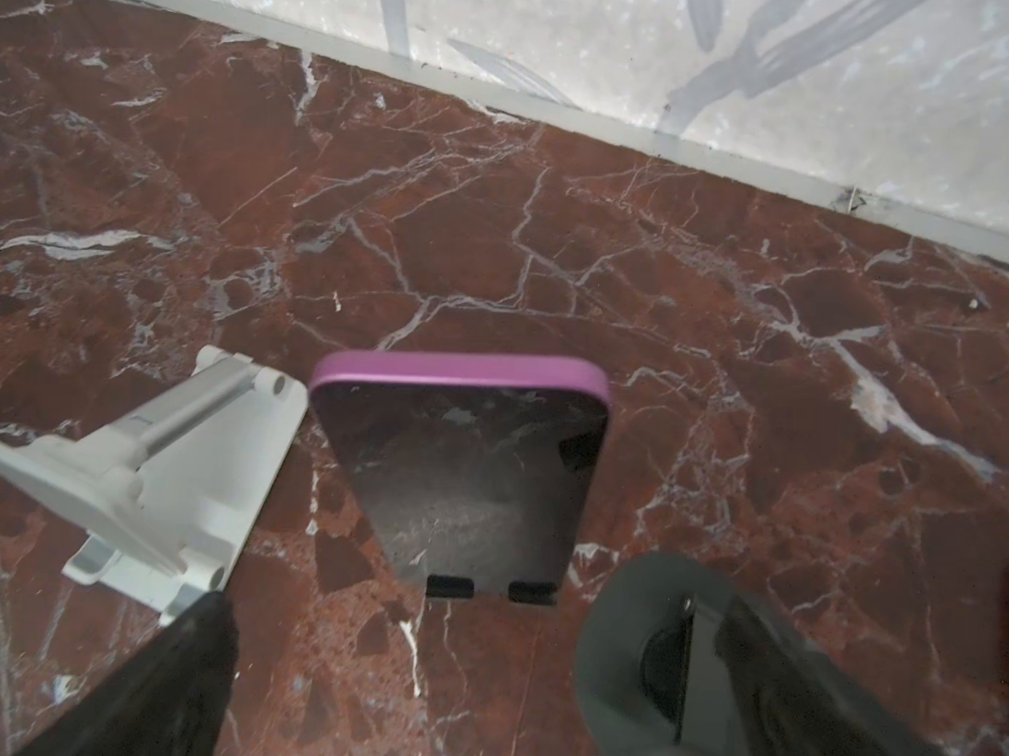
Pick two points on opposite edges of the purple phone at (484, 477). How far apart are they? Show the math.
Physical span ≈ 6.8 cm
Endpoints: (345, 473), (590, 481)
Span in pixels = sqrt((590 - 345)^2 + (481 - 473)^2) = 245 px
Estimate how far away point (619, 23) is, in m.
0.288
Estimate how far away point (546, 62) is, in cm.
32.8
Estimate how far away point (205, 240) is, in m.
0.301
